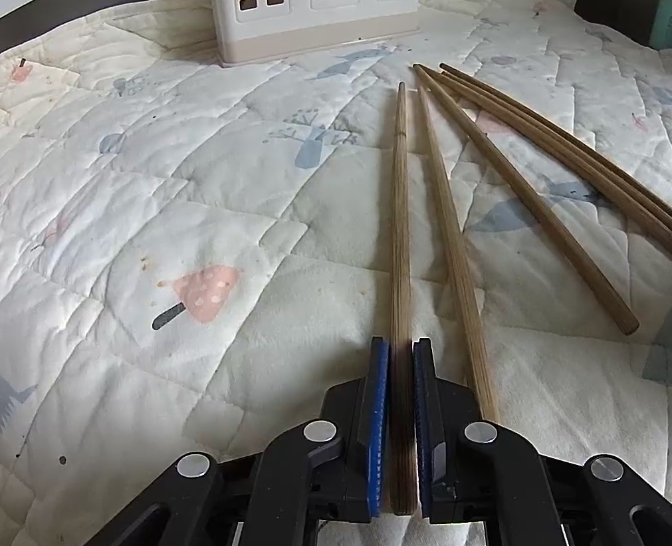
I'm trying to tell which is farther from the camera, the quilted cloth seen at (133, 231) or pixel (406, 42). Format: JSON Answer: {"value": "pixel (406, 42)"}
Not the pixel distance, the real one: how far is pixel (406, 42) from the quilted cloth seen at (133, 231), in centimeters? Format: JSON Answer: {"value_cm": 28.0}
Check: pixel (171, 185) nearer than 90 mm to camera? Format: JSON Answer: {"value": false}
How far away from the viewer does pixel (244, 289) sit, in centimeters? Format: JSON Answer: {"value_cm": 14.8}
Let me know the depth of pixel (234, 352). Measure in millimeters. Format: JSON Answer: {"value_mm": 132}
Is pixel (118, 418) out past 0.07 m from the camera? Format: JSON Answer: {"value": true}
